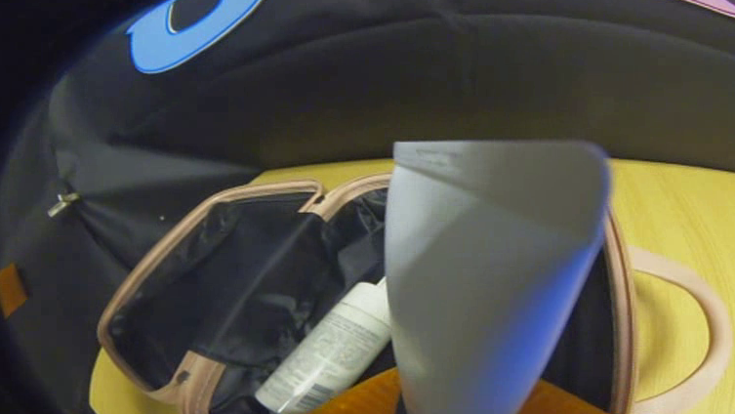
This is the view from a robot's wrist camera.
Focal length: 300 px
[INFO] sensor-to-bottle at (325, 357) distance (mm): 147
[INFO] sensor-to-pixel (414, 56) distance (mm): 285
[INFO] sensor-to-pixel (453, 80) distance (mm): 298
[INFO] sensor-to-pixel (636, 92) distance (mm): 185
[INFO] sensor-to-pixel (276, 102) distance (mm): 426
[INFO] sensor-to-pixel (239, 103) distance (mm): 455
[INFO] pixel (479, 403) camera range (mm): 53
